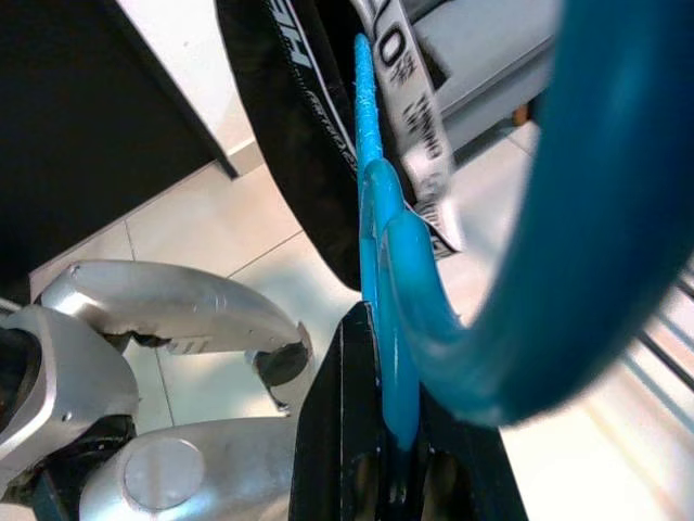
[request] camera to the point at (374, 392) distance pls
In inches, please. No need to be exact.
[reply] Roughly 3 inches from the viewpoint.
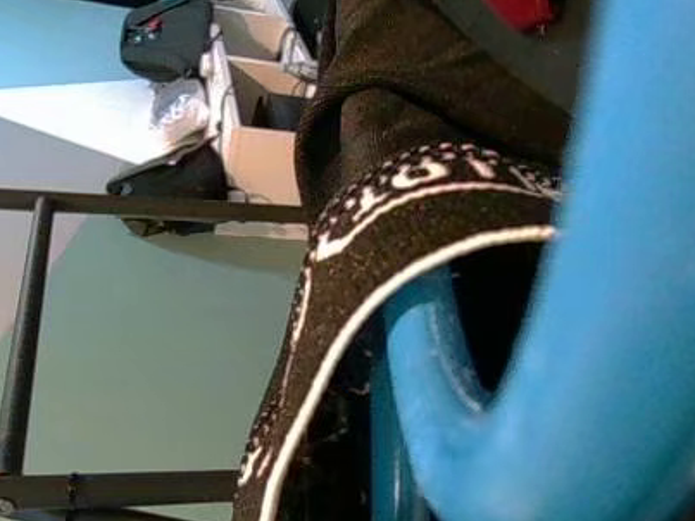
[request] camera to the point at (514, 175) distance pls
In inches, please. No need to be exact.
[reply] Roughly 3 inches from the viewpoint.
